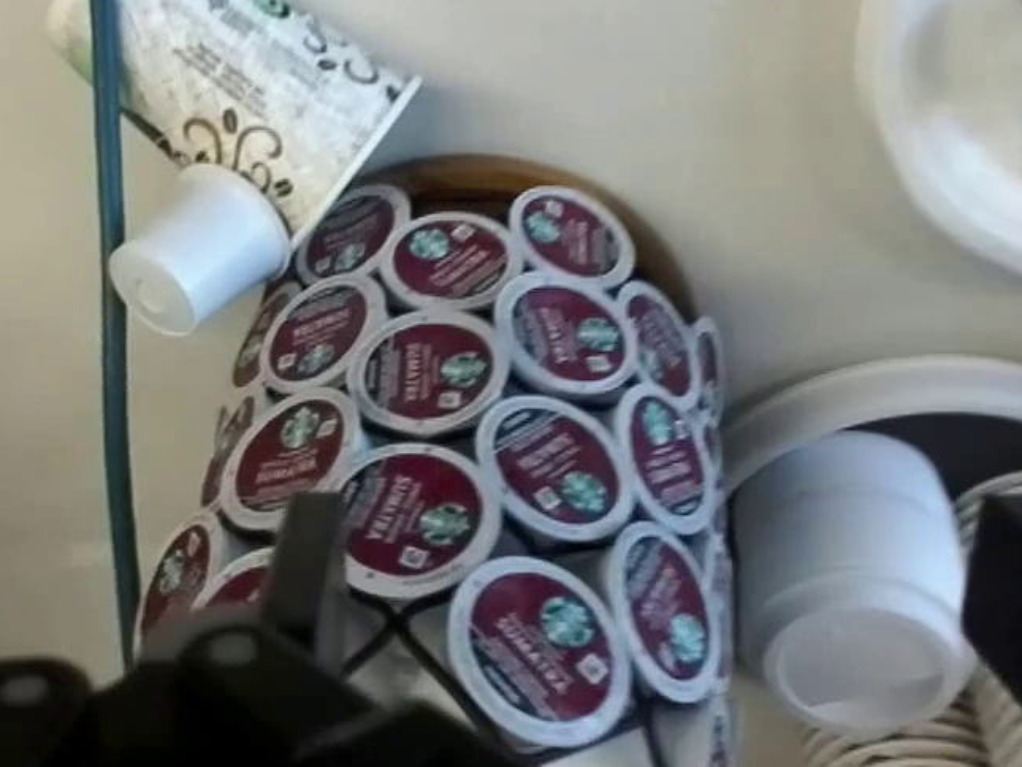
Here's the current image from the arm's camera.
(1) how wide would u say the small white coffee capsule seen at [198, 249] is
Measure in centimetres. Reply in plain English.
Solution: The breadth of the small white coffee capsule seen at [198, 249] is about 3.7 cm.
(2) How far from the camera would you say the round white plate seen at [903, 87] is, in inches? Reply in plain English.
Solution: The round white plate seen at [903, 87] has a depth from the camera of 16.7 in.
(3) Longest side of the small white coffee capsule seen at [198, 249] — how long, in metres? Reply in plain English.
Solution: The estimate for the length of the small white coffee capsule seen at [198, 249] is 0.058 m.
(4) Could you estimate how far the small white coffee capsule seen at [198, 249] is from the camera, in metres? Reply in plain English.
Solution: Seen from the camera, the small white coffee capsule seen at [198, 249] lies at a depth of 0.383 m.
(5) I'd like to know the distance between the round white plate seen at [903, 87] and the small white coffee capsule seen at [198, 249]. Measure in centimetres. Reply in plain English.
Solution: The actual distance between the round white plate seen at [903, 87] and the small white coffee capsule seen at [198, 249] is close to 26.0 cm.
